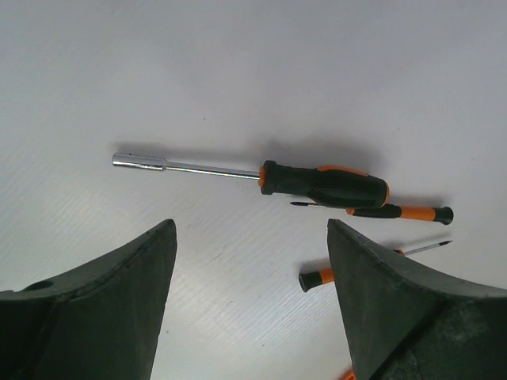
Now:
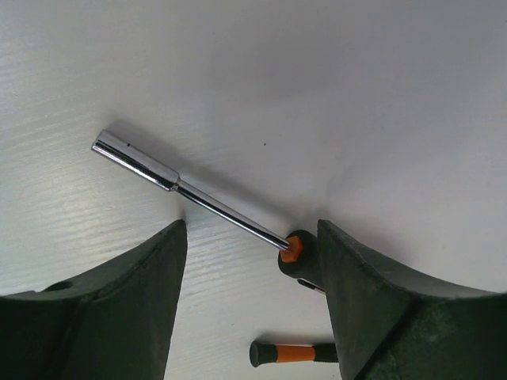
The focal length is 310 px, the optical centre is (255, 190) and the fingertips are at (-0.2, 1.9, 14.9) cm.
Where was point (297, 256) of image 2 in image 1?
[264, 177]
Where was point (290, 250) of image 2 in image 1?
[261, 176]
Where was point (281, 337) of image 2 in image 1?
[319, 263]
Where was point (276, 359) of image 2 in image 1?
[321, 281]
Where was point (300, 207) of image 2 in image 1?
[253, 147]
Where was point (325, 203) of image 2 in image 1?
[271, 135]
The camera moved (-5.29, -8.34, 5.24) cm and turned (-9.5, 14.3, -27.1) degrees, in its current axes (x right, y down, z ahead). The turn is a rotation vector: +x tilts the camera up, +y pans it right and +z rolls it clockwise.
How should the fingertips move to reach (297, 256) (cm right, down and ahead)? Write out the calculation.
Same point in image 1: (264, 177)
Lens distortion: small
Corrected for the turn = (264, 177) rotated by (9.5, -14.3, 27.1) degrees = (205, 113)
Shift in y = 113 - 256 = -143 px
Pixels from centre = 113 - 190 = -77 px
Depth = (focal length * move down - pixels from centre * move ahead) / shift = (310 * (-8.34) - (-77) * 5.24) / (-143) = (-2585.4 - (-403.48)) / (-143) = -2181.92 / (-143) = 15.3 cm
Right of the camera = (x - centre x) * depth / focal length = (297 - 255) * 15.3 / 310 = 2.1 cm
Down from the camera = (y - centre y) * depth / focal length = (256 - 190) * 15.3 / 310 = 3.3 cm
From the fingertips = (right, down, depth) - fingertips = (2.1, 3.3, 15.3) - (-0.2, 1.9, 14.9) = (2.3, 1.4, 0.4) cm
If I closed now, would that point be between the fingertips? maybe
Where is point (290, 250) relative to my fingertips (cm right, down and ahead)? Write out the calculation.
Same point in image 1: (261, 176)
Lens distortion: small
Corrected for the turn = (261, 176) rotated by (9.5, -14.3, 27.1) degrees = (203, 110)
Shift in y = 110 - 250 = -140 px
Pixels from centre = 110 - 190 = -80 px
Depth = (focal length * move down - pixels from centre * move ahead) / shift = (310 * (-8.34) - (-80) * 5.24) / (-140) = (-2585.4 - (-419.2)) / (-140) = -2166.2 / (-140) = 15.5 cm
Right of the camera = (x - centre x) * depth / focal length = (290 - 255) * 15.5 / 310 = 1.8 cm
Down from the camera = (y - centre y) * depth / focal length = (250 - 190) * 15.5 / 310 = 3.0 cm
From the fingertips = (right, down, depth) - fingertips = (1.8, 3.0, 15.5) - (-0.2, 1.9, 14.9) = (2.0, 1.1, 0.6) cm
If I closed now, would that point be between the fingertips? maybe
